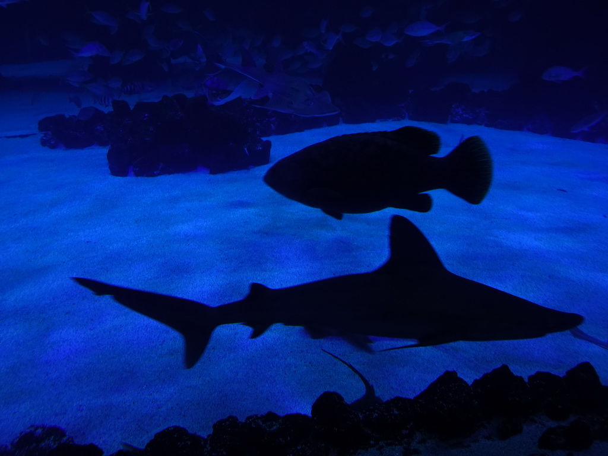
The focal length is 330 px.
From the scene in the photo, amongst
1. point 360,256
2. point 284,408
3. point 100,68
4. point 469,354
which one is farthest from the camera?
point 100,68

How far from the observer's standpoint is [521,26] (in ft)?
54.5

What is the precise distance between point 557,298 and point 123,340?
443 cm

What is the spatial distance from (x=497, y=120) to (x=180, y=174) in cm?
1189

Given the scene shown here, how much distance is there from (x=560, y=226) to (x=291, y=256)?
173 inches

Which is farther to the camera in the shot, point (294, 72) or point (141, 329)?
point (294, 72)

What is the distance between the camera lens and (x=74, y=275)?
392 centimetres

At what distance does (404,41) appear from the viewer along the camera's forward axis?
1772cm

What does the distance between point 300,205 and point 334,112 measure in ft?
5.46

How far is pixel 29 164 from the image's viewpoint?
8.18 meters

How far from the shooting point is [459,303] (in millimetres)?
1806

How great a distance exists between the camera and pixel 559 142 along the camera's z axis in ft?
35.5

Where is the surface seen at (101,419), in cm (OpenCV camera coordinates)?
(-149, 140, 240)

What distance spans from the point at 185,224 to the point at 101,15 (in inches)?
436

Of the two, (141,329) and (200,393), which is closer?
(200,393)

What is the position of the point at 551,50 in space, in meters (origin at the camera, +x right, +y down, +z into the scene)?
(10.87, -7.81, 14.38)

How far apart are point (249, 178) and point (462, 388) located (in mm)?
6158

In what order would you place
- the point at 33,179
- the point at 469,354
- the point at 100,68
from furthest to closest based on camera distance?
the point at 100,68
the point at 33,179
the point at 469,354

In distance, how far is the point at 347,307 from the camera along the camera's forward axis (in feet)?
6.14

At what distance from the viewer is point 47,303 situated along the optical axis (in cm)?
353

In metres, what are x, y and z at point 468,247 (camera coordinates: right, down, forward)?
(2.27, 0.27, 4.53)

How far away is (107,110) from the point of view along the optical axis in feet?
43.4
